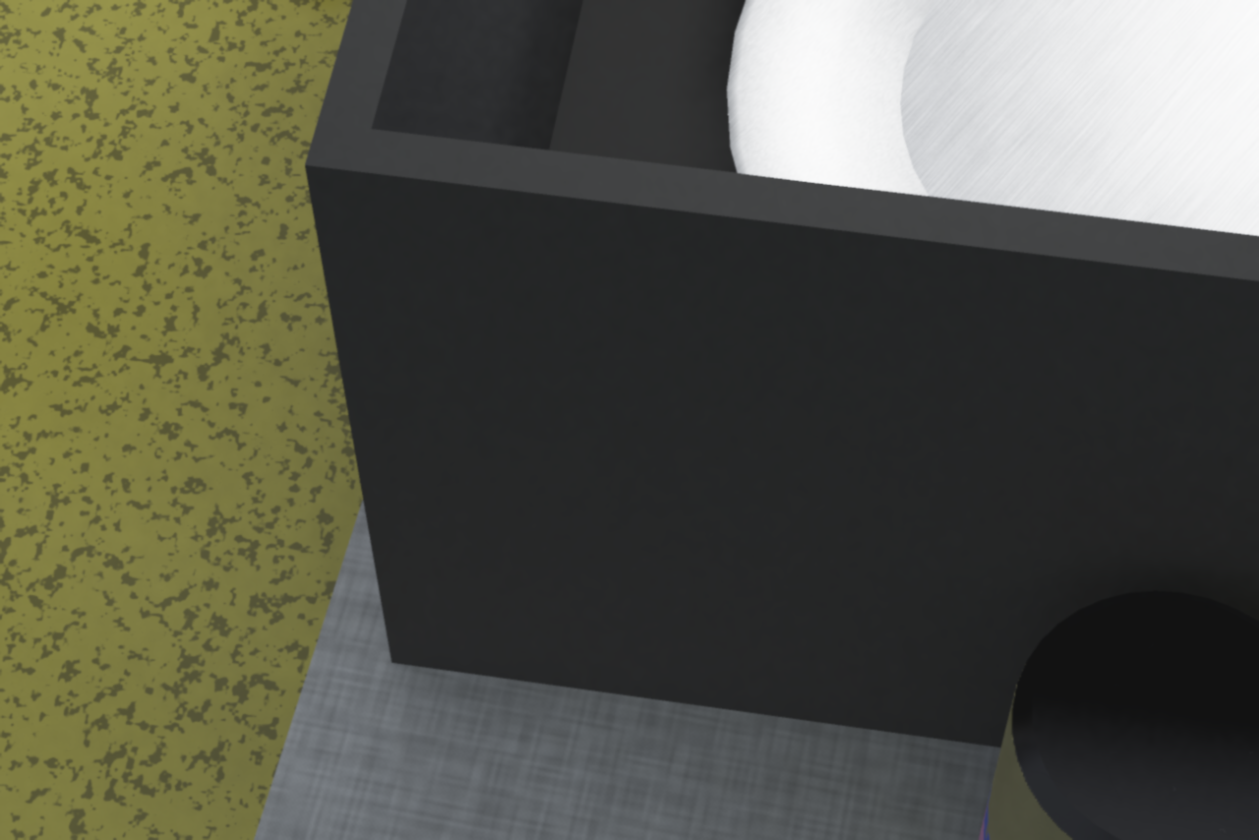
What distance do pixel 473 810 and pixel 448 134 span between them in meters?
0.187

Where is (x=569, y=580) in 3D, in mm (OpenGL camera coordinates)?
(-16, -42, -681)

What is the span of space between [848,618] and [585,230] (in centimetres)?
16.3

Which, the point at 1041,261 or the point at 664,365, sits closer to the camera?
the point at 1041,261

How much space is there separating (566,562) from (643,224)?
0.480 ft

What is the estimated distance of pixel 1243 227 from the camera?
71.6 centimetres

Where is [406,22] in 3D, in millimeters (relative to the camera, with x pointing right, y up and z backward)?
(-49, 88, -581)

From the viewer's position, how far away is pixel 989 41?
76.0cm

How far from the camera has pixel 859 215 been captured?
54.4cm

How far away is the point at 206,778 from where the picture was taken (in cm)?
71.7

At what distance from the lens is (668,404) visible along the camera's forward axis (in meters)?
0.605

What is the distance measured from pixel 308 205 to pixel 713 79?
13.7cm

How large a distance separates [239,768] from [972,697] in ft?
0.656

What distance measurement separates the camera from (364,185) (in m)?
0.555

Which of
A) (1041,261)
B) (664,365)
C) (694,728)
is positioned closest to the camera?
(1041,261)

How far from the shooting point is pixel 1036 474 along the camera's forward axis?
0.605m

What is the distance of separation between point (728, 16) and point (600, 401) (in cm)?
28.9

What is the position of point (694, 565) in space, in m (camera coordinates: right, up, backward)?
(0.017, -0.037, -0.664)

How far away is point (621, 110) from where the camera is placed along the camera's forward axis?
2.763ft

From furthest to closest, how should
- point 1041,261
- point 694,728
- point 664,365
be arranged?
point 694,728, point 664,365, point 1041,261

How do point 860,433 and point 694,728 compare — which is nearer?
point 860,433

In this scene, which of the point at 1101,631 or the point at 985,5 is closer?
the point at 1101,631

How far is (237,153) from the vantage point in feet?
2.750
